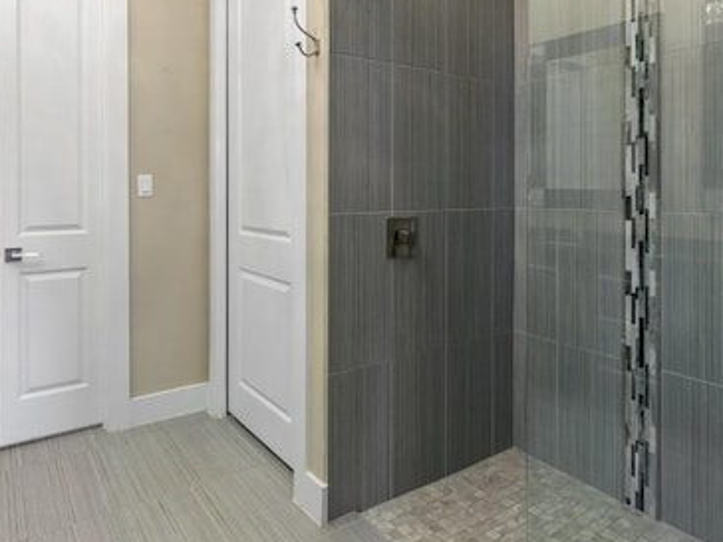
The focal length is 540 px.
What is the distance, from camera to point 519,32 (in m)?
2.38

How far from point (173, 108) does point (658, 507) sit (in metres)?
2.74

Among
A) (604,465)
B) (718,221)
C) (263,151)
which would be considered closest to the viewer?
(718,221)

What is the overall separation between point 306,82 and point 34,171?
57.3 inches

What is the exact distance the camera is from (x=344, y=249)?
6.47 ft

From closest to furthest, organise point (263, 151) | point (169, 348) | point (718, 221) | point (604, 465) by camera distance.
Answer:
point (718, 221) < point (604, 465) < point (263, 151) < point (169, 348)

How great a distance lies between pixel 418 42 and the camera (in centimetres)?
205

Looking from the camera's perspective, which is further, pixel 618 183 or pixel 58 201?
pixel 58 201

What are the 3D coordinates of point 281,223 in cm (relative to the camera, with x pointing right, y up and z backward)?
(-35, 22, -233)

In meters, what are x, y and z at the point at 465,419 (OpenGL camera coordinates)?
(0.46, -0.63, -2.41)

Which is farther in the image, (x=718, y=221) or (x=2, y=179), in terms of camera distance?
(x=2, y=179)

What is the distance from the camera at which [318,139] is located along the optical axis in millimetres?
1931

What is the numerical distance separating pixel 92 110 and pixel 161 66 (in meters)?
0.41

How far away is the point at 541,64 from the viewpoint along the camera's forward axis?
1.91 meters

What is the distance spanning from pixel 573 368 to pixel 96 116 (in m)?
2.48

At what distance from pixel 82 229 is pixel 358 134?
158 centimetres

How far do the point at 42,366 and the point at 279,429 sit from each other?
1202mm

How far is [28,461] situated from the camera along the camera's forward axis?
2.51m

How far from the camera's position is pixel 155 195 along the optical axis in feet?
9.13

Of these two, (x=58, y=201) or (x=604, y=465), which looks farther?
(x=58, y=201)

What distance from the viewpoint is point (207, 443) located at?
8.78 feet

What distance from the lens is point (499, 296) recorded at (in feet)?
8.10

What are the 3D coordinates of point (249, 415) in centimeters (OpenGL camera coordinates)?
(-54, -68, -272)
